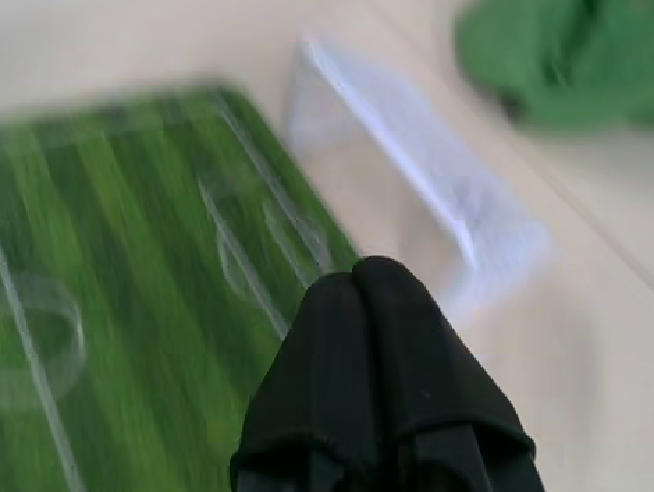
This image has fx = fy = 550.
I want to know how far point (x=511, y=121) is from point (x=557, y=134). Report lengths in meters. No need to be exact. 0.03 m
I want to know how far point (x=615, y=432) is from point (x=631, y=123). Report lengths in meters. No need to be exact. 0.22 m
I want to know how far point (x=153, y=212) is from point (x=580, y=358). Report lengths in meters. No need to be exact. 0.18 m
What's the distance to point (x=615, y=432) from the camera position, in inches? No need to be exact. 8 in
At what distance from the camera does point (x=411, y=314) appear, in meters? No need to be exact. 0.07 m
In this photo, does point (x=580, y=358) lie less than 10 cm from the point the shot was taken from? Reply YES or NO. NO
